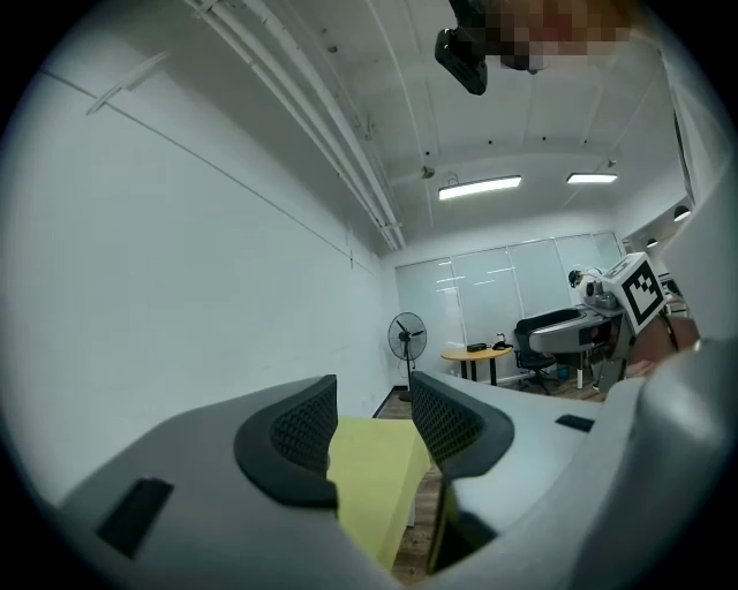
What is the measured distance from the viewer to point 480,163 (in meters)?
2.075

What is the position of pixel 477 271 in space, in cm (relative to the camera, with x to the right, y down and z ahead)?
(190.7, -37.4, 280.9)

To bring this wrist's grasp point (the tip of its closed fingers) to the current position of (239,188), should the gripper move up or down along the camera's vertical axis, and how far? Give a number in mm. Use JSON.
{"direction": "up", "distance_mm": 658}

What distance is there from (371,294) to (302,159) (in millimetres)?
1967

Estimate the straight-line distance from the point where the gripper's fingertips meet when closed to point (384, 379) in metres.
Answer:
2.745

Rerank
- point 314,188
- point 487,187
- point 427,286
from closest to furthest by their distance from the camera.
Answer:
point 314,188 → point 487,187 → point 427,286

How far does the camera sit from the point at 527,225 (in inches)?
100.78

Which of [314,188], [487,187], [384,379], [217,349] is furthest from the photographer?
[384,379]

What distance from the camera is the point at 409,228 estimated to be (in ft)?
10.884

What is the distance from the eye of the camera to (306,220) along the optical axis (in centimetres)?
137.1

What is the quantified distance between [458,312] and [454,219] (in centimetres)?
179.6

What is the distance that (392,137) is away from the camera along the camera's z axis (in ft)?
6.267

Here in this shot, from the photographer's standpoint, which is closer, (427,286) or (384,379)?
(384,379)

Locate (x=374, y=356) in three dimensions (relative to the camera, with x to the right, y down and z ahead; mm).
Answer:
(45, 887, 2305)

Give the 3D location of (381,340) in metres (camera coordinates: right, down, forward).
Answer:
(0.162, 0.770, 2.707)

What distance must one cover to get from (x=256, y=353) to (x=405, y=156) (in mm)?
2986

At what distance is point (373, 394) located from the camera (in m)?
2.036

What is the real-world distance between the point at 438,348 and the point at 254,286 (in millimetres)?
2850

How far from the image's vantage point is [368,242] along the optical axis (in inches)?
116.68

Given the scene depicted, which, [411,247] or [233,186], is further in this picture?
[411,247]

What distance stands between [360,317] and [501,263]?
2.667 m

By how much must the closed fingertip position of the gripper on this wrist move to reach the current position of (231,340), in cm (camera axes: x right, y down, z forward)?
(-66.9, 17.6, 56.9)

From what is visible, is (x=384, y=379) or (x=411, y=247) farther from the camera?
(x=411, y=247)

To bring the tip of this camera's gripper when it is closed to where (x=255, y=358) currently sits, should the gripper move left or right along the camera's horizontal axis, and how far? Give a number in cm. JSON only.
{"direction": "left", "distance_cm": 61.2}

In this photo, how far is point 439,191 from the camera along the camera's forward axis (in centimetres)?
200.4

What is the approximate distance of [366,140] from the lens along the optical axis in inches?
57.35

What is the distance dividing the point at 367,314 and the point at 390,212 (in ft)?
4.556
